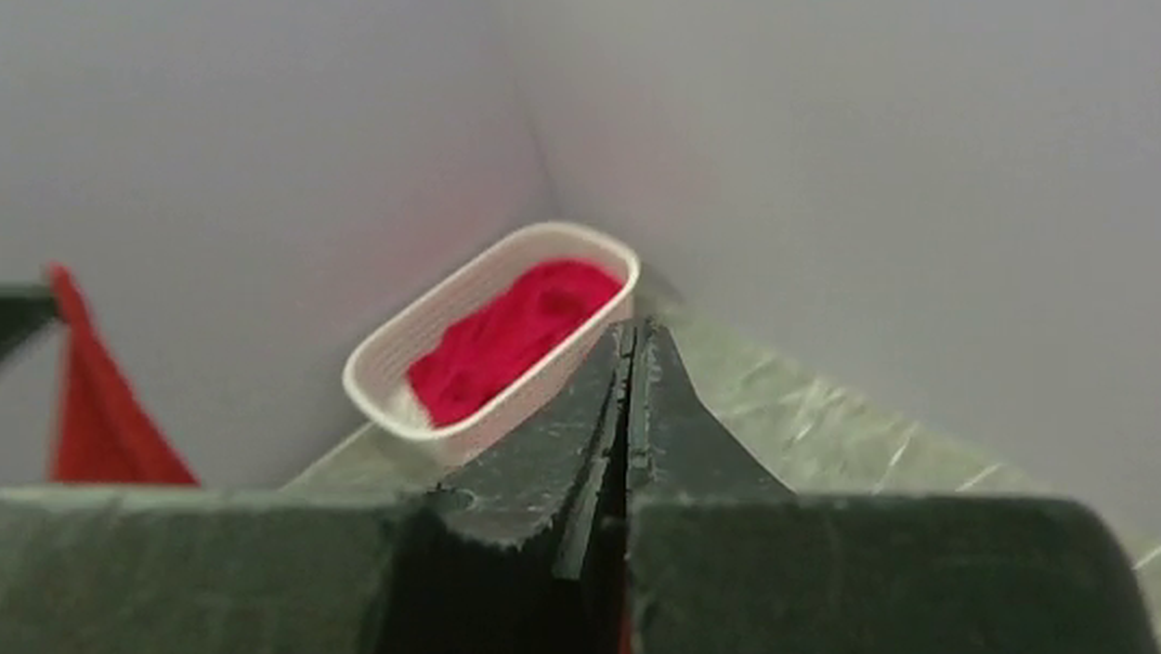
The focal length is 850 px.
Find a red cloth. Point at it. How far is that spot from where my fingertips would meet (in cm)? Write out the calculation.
Where the fingertips would meet: pixel (638, 342), depth ≈ 14.9 cm
Red cloth: pixel (486, 349), depth ≈ 106.3 cm
Forward = object depth - fingertip depth = 106.3 - 14.9 = 91.4 cm
Right of the fingertips ≈ -22.2 cm
Down from the fingertips ≈ 12.3 cm
Straight-line distance = √(forward² + right² + down²) = √(91.4² + (-22.2)² + 12.3²) = 94.9 cm
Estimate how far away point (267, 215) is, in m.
0.935
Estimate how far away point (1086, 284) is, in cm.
65.1
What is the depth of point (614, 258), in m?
1.079
